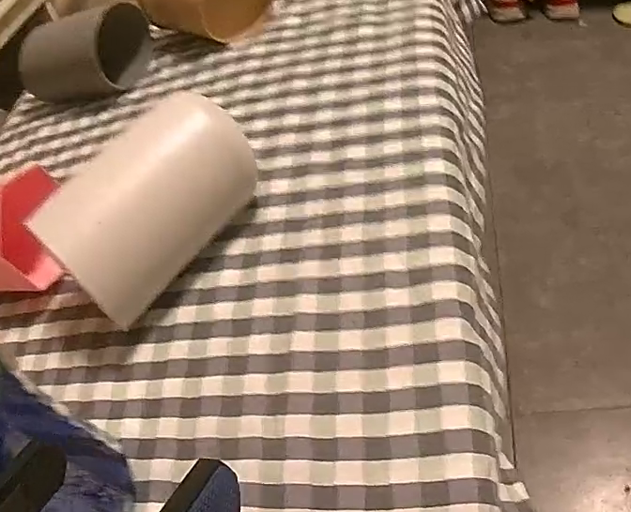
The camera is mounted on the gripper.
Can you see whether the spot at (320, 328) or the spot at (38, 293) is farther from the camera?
the spot at (38, 293)

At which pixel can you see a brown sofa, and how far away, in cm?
no brown sofa visible

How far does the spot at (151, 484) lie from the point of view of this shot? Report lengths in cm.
21.7 cm

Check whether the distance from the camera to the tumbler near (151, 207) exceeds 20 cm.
yep

